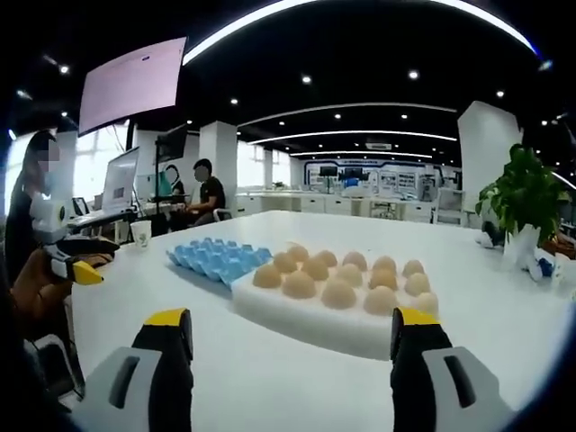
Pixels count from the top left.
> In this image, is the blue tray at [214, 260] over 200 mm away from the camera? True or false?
true
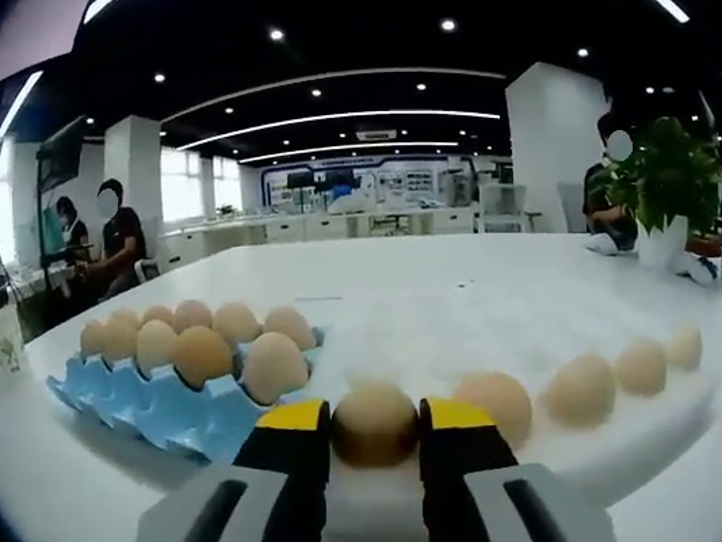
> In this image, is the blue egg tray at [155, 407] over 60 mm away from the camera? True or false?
true
